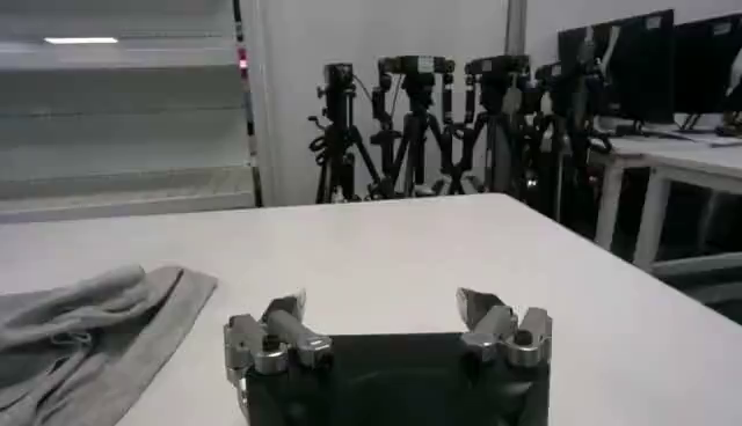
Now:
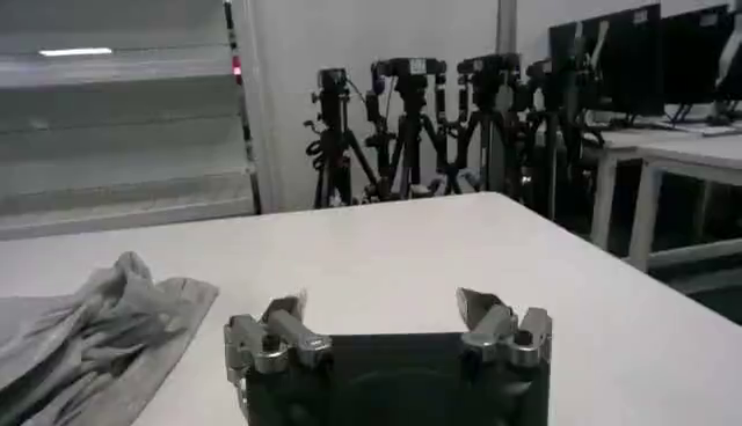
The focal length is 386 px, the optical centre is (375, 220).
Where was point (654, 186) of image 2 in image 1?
[661, 195]
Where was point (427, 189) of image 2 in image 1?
[430, 189]
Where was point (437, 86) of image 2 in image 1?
[445, 85]
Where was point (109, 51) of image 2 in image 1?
[116, 41]
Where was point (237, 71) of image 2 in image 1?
[242, 64]
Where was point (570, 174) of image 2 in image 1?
[577, 179]
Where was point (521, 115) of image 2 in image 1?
[528, 118]
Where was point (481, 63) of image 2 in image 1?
[490, 64]
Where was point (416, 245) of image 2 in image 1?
[421, 244]
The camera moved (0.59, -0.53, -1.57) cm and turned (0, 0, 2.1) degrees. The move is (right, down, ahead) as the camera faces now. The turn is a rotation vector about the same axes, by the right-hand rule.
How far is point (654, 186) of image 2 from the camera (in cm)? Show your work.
Match in image 1: (661, 195)
Lens distortion: small
Corrected for the turn = (661, 195) rotated by (0, 0, -2.1) degrees = (660, 185)
Parallax in x = 660 − 654 = 6 px, too small to triangulate
Estimated depth ≈ 113.1 cm
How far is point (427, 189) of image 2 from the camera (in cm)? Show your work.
Match in image 1: (430, 189)
Lens distortion: small
Corrected for the turn = (430, 189) rotated by (0, 0, -2.1) degrees = (429, 187)
Parallax in x = 429 − 427 = 2 px, too small to triangulate
Estimated depth ≈ 137.2 cm
